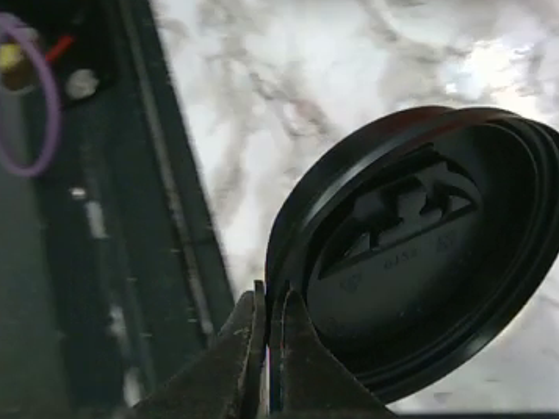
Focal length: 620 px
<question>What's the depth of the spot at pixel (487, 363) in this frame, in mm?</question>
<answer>The depth is 341 millimetres.</answer>
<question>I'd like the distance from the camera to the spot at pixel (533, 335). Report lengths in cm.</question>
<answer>Its depth is about 33.4 centimetres.</answer>
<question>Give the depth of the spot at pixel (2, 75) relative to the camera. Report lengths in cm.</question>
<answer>Depth: 61.0 centimetres.</answer>
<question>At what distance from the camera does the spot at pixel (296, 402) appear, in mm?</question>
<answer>It's roughly 82 millimetres from the lens.</answer>
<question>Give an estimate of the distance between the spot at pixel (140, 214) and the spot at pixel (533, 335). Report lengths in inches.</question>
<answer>They're about 11.9 inches apart.</answer>
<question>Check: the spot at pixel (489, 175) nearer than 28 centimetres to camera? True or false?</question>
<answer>true</answer>
